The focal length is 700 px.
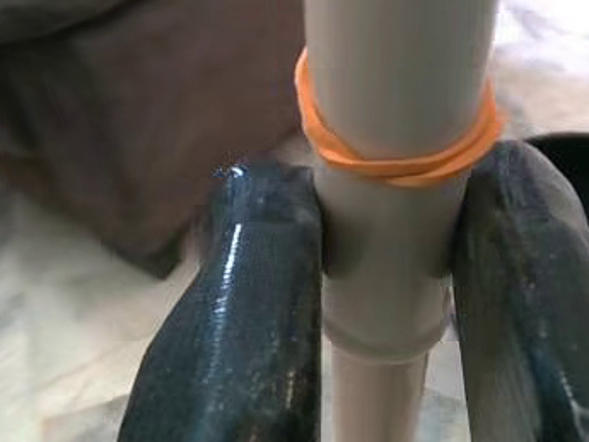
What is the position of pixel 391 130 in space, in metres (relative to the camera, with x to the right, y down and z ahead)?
(0.010, -0.010, 0.073)

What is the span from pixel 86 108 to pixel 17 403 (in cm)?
44.4

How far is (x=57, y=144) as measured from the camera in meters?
0.949

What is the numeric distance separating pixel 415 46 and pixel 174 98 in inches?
34.01

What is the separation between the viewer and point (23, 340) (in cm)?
110.6

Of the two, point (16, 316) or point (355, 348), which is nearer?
point (355, 348)

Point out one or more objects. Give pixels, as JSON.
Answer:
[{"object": "orange rubber band", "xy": [332, 145]}]

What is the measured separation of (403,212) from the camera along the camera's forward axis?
82 mm

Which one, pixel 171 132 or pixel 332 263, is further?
pixel 171 132

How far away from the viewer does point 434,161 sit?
7.5 cm

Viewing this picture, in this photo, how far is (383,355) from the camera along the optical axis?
0.360 ft

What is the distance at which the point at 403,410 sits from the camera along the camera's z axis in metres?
0.125

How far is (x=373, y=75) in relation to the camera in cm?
6.8

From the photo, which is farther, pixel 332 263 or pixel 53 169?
pixel 53 169

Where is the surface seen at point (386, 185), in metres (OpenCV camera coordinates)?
(0.010, -0.004, 0.078)

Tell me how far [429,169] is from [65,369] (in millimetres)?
1052

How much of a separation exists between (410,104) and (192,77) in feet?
2.859

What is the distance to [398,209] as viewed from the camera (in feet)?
0.267
